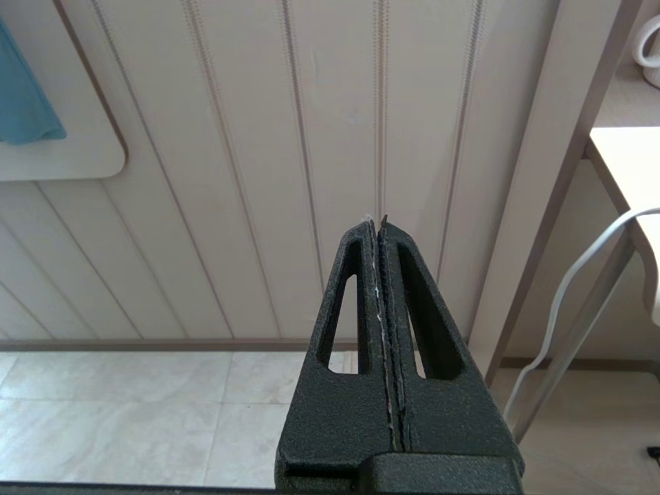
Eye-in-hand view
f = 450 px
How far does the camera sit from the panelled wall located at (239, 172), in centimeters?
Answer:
68.7 cm or so.
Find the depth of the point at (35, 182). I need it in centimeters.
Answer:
I'd say 70.7 cm.
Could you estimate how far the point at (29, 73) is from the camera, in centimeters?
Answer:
Roughly 56.6 cm.
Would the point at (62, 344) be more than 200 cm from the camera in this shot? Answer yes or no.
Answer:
No.
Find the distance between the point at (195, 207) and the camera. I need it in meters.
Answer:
It's roughly 0.741 m from the lens.
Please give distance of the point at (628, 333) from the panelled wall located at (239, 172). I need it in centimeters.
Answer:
Close to 82.4 cm.
